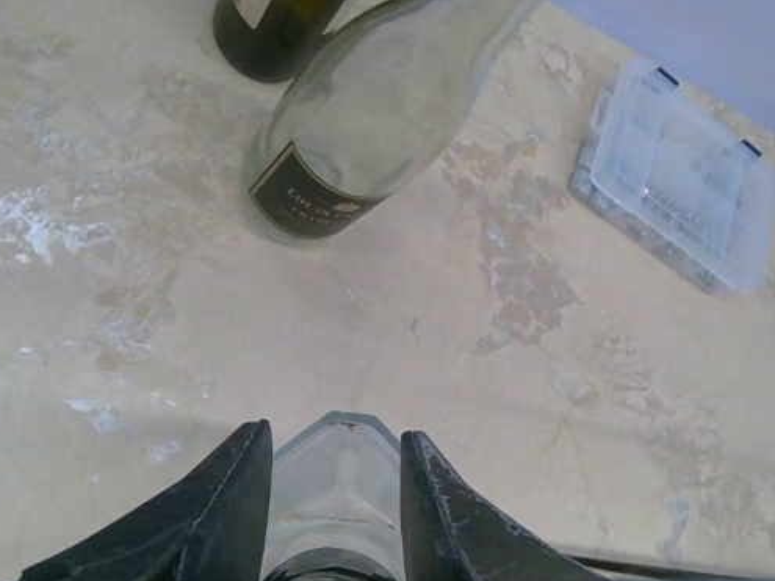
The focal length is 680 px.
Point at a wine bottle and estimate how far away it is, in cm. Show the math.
Location: (374, 104)
Edges: (346, 25), (465, 116)
Span in pixels = sqrt((465 - 346)**2 + (116 - 25)**2) = 150 px
Real span ~ 6.8 cm
Distance from the camera = focal length * real span / span in pixels = 680 * 6.8 / 150 = 30.8 cm
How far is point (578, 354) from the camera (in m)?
0.556
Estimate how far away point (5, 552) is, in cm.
35.8
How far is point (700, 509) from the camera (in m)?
0.590
